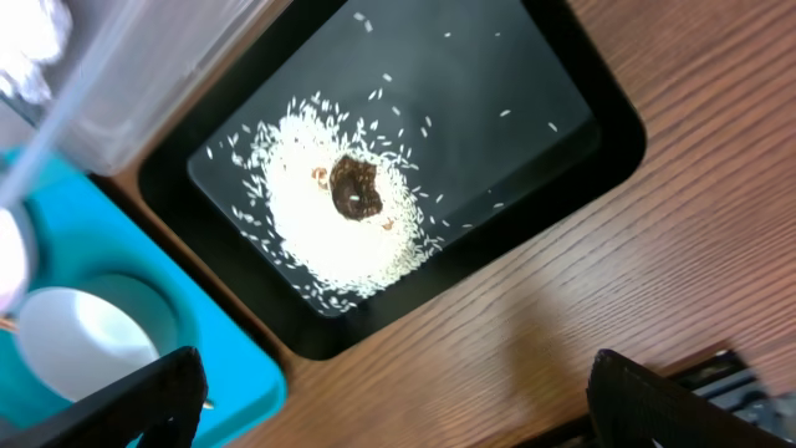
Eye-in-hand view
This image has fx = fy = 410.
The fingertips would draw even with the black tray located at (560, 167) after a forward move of 181 mm.
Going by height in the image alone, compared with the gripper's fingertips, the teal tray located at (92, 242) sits higher.
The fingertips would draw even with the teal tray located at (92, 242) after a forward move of 223 mm.
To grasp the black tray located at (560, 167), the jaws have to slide right.
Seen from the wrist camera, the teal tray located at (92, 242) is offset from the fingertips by 254 mm left.
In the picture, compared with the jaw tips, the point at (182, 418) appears lower.
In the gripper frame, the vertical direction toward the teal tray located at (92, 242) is down.
